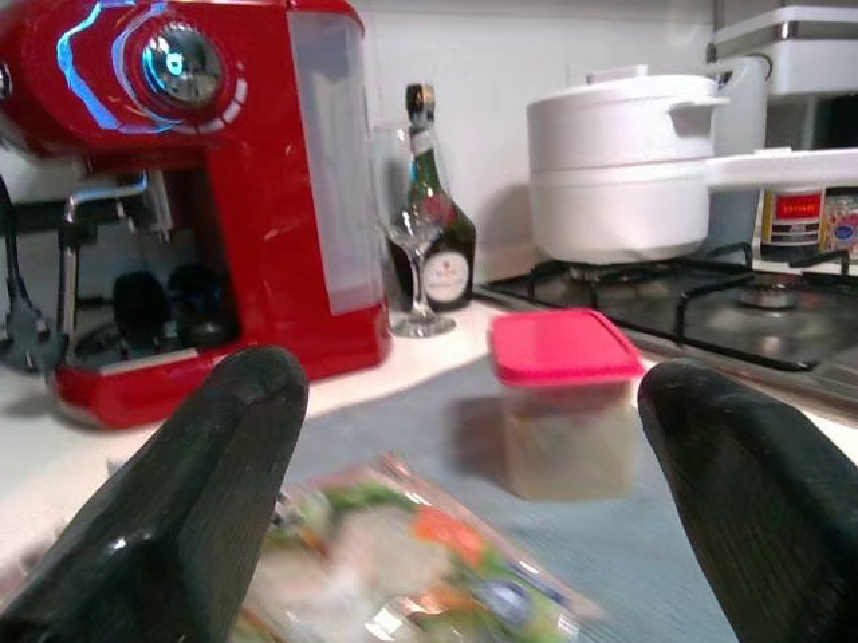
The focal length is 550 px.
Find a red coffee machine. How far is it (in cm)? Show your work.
Pixel: (221, 110)
Endpoints: (65, 214), (371, 188)
Apparent span = √((371 - 65)² + (214 - 188)²) = 307 px
Real span ≈ 21.8 cm
Depth = focal length · real span / apparent span = 550 · 21.8 / 307 = 39.1 cm
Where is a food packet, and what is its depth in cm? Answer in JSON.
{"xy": [373, 556], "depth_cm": 17.9}
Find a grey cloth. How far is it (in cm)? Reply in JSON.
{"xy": [624, 552], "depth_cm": 21.4}
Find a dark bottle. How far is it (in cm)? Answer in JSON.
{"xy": [448, 271], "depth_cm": 59.9}
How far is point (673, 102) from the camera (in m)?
0.504
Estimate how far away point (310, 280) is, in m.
0.426
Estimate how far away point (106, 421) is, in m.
0.374
